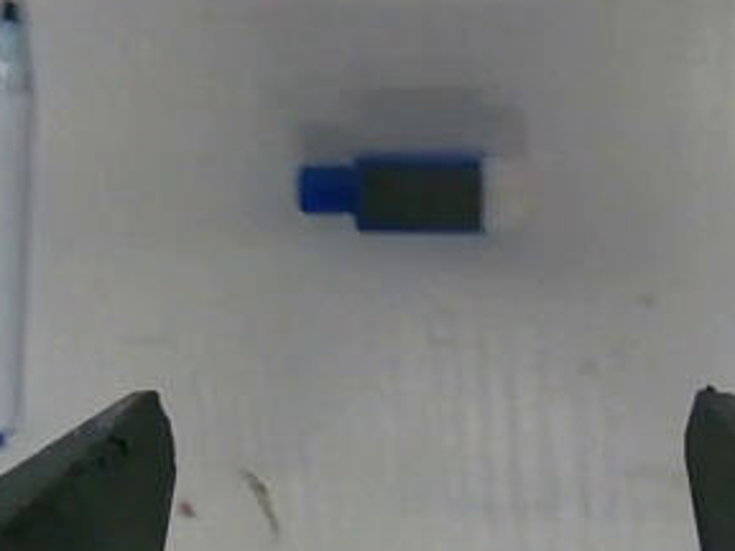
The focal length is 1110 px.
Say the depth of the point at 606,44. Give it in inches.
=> 7.6 inches.
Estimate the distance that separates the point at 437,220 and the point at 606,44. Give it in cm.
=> 4.3 centimetres.
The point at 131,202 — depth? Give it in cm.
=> 21.3 centimetres.
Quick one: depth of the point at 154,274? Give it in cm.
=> 21.7 centimetres.
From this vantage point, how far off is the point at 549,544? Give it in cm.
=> 22.1 centimetres.
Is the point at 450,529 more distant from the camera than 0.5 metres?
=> Nope.
